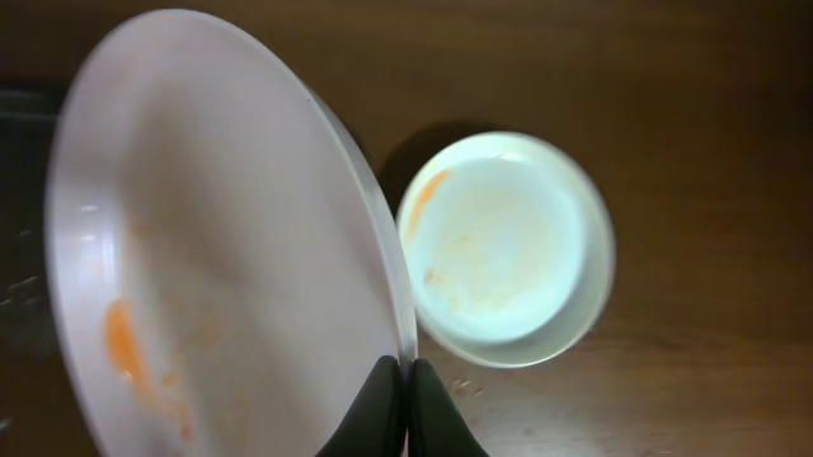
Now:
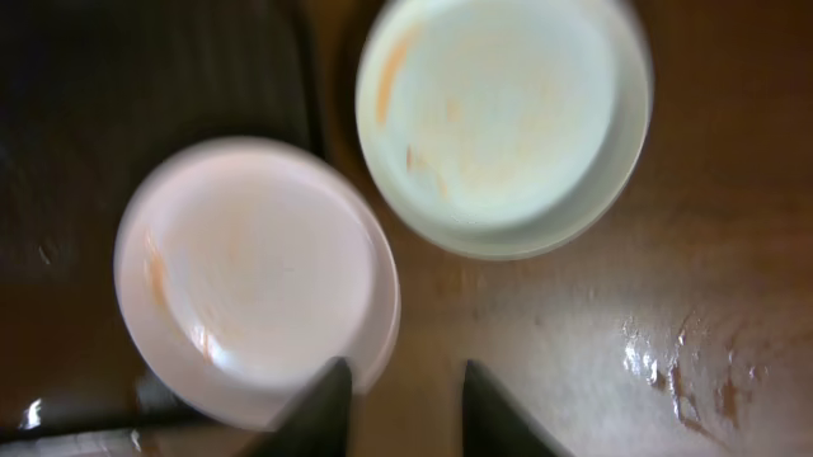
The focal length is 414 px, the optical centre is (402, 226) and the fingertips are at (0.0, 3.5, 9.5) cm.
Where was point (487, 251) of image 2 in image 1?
[487, 359]
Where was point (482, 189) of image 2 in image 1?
[485, 306]
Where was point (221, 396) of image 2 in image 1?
out of view
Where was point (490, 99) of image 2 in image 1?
[496, 235]
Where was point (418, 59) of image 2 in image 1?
[444, 200]
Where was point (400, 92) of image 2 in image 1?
[427, 221]
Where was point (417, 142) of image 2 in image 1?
[437, 263]
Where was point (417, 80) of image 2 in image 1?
[441, 216]
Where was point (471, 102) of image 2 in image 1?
[482, 235]
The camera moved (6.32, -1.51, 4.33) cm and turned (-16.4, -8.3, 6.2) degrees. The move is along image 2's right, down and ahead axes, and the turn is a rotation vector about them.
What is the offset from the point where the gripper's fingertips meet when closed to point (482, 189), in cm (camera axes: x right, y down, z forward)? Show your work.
In image 1: (485, 306)
Lens distortion: small
Corrected for the turn = (485, 306) rotated by (16.4, 8.3, -6.2) degrees = (551, 174)
Parallax in x = 551 - 482 = 69 px
Pixels from centre = 551 - 402 = 149 px
Depth = (focal length * move right - pixels from centre * move ahead) / parallax = (414 * 6.32 - 149 * 4.33) / 69 = (2616.48 - 645.17) / 69 = 1971.31 / 69 = 28.6 cm
Right of the camera = (x - centre x) * depth / focal length = (482 - 402) * 28.6 / 414 = 5.5 cm
Down from the camera = (y - centre y) * depth / focal length = (189 - 226) * 28.6 / 414 = -2.6 cm
From the fingertips = (right, down, depth) - fingertips = (5.5, -2.6, 28.6) - (0.0, 3.5, 9.5) = (5.5, -6.1, 19.1) cm
Between the fingers? no
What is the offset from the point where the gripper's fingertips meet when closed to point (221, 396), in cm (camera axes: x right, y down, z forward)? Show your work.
In image 1: out of view, so can't triangulate
Estimated depth ≈ 29.5 cm
Right of the camera = (x - centre x) * depth / focal length = (221 - 402) * 29.5 / 414 = -12.9 cm
Down from the camera = (y - centre y) * depth / focal length = (396 - 226) * 29.5 / 414 = 12.1 cm
From the fingertips = (right, down, depth) - fingertips = (-12.9, 12.1, 29.5) - (0.0, 3.5, 9.5) = (-12.9, 8.6, 20.0) cm
Between the fingers? no
